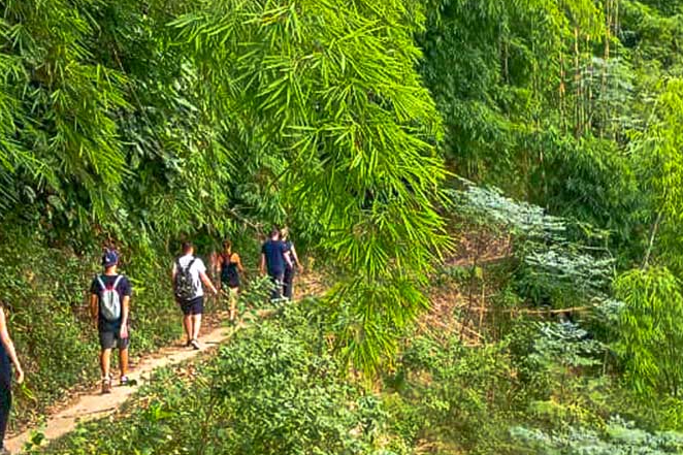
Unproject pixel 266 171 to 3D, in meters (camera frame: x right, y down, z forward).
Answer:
(-0.99, -0.74, 11.06)

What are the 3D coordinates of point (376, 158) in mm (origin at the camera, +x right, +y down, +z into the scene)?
(90, -177, 2119)

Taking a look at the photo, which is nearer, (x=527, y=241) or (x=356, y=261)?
(x=356, y=261)

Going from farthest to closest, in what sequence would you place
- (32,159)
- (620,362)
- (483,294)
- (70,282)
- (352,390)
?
(483,294), (620,362), (70,282), (352,390), (32,159)

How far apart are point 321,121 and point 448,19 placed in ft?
23.8

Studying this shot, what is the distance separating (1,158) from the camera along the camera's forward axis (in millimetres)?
2520

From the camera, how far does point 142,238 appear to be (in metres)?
9.08

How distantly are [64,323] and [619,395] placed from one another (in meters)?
5.64

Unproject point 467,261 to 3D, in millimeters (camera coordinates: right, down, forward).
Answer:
(1893, 509, 12252)

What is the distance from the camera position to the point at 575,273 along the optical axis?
10.3 meters

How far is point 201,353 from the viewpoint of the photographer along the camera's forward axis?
790 centimetres

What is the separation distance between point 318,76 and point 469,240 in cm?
1032

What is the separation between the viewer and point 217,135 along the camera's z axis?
26.6ft

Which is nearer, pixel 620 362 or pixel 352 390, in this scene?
pixel 352 390

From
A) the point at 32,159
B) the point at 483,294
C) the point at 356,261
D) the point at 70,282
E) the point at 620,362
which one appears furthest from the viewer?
the point at 483,294

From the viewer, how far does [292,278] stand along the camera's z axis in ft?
29.9

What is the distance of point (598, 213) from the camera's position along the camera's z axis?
11441 millimetres

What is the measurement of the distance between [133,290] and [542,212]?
509 centimetres

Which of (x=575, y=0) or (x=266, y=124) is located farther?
(x=575, y=0)

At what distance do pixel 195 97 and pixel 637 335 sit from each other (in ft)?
20.5

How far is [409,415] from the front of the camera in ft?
26.1

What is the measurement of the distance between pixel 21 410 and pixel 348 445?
2.92 m

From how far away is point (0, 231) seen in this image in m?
7.46
